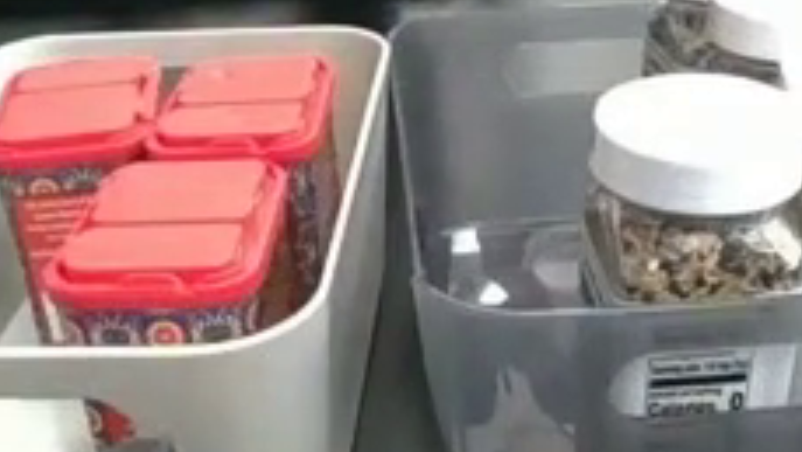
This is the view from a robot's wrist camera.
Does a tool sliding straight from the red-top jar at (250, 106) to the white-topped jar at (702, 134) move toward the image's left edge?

no

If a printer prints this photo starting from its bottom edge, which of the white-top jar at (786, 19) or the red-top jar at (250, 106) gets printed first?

the red-top jar

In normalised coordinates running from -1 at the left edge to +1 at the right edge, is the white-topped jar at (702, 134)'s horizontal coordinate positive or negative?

positive

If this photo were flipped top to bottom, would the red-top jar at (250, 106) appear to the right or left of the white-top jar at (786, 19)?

left

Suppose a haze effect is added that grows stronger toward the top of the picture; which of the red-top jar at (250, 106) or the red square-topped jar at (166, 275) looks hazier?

the red-top jar

